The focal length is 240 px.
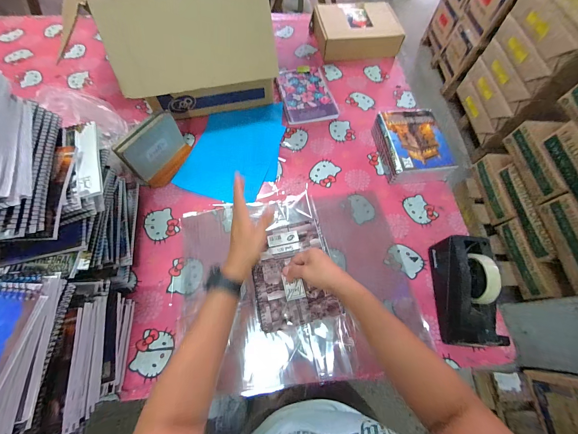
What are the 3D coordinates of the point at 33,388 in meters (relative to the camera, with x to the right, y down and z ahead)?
(-0.267, 0.179, 0.255)

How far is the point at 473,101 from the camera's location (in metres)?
1.67

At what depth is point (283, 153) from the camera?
2.223ft

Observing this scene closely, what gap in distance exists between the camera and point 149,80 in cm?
52.3

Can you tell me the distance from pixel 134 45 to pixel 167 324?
0.56 meters

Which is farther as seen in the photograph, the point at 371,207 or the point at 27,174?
the point at 371,207

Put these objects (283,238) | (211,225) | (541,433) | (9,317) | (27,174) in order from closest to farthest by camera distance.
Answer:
(9,317) < (27,174) < (283,238) < (211,225) < (541,433)

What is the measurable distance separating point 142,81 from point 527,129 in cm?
163.5

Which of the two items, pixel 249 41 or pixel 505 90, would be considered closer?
pixel 249 41

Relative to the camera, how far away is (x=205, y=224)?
0.58 metres

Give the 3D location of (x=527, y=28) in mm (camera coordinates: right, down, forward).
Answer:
(1291, -1019, 1323)

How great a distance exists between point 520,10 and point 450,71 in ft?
1.85

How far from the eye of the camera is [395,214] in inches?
24.06

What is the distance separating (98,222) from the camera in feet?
1.41

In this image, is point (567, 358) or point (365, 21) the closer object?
point (365, 21)

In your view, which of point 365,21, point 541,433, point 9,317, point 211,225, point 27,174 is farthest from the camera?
point 541,433

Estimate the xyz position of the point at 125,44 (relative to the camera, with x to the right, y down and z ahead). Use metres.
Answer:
(-0.322, -0.337, 0.479)

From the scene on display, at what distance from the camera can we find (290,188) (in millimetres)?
630

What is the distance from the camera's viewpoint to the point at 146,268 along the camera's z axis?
540 mm

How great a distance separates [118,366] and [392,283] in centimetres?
56.3

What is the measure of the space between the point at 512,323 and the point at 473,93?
4.789 ft

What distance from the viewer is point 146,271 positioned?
1.759 ft

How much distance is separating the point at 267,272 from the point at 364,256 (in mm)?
231
